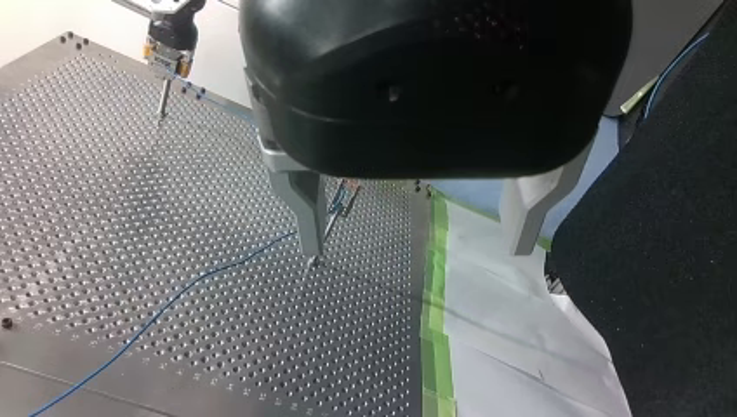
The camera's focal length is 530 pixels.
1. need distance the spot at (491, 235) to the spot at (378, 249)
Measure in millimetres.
~335 mm.
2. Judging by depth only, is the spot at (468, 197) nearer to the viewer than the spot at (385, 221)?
No.
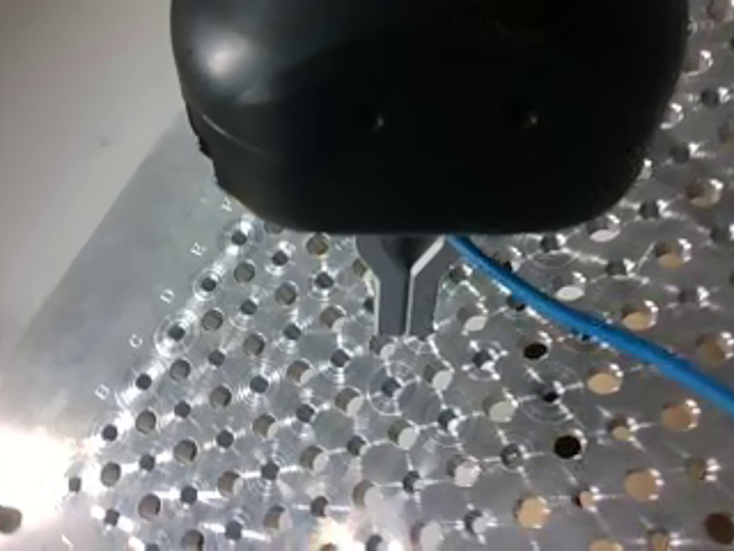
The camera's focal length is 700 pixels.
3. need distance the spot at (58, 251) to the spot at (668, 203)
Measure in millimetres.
~1228 mm.
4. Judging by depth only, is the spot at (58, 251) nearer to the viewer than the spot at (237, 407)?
No.
